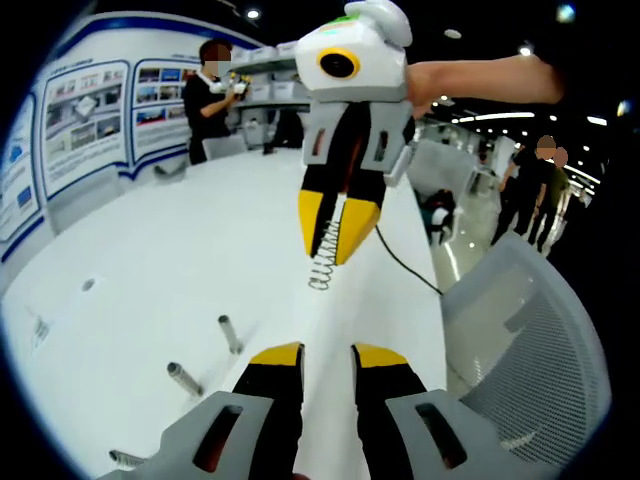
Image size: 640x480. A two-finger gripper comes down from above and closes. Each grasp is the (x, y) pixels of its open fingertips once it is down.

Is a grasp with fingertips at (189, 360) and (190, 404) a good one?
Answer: Yes

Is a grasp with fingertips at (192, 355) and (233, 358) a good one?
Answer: No

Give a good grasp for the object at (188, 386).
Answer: [[176, 394], [198, 369]]

